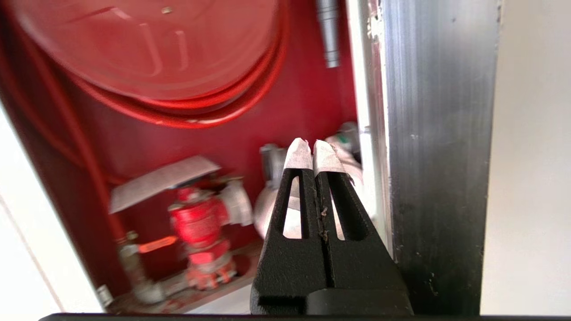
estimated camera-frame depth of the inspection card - 0.548 m.
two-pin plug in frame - No.
